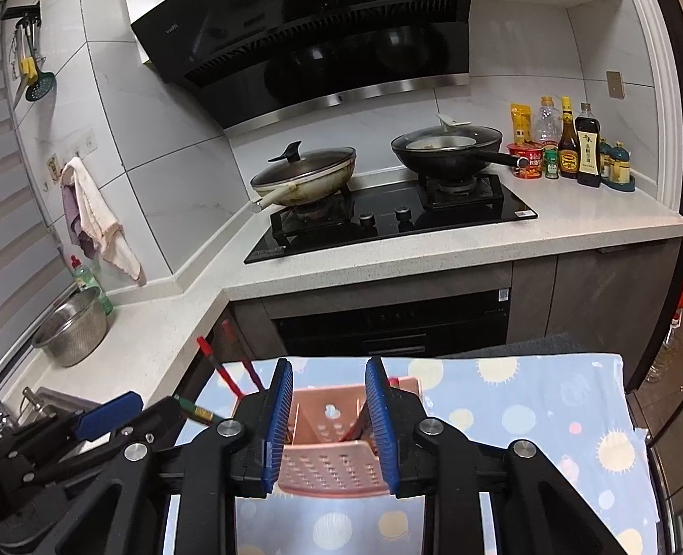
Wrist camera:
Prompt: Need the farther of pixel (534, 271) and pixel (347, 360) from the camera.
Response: pixel (534, 271)

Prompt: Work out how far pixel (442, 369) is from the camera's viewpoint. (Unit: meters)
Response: 0.427

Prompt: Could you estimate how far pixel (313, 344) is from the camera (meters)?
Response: 0.818

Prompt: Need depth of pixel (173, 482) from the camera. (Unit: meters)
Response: 0.059

